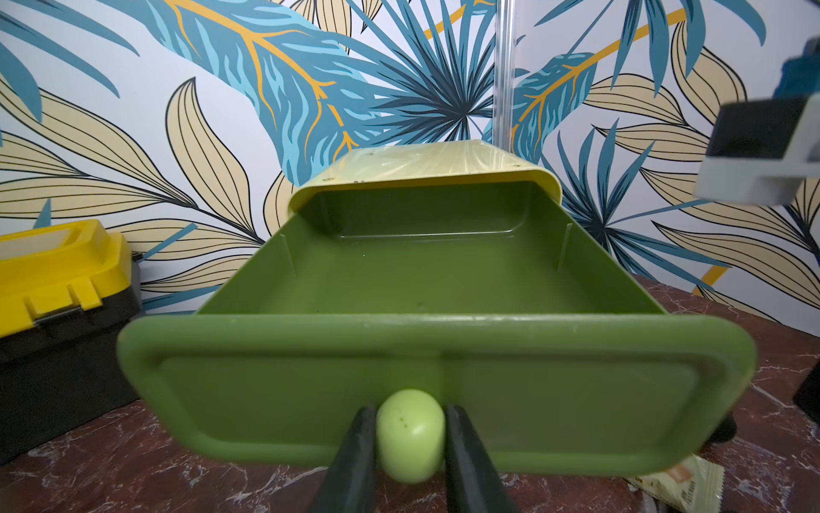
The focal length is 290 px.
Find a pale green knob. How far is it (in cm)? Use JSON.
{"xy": [411, 414], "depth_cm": 8.3}
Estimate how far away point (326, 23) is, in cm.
49.2
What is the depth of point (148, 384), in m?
0.10
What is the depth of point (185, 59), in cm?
41.2
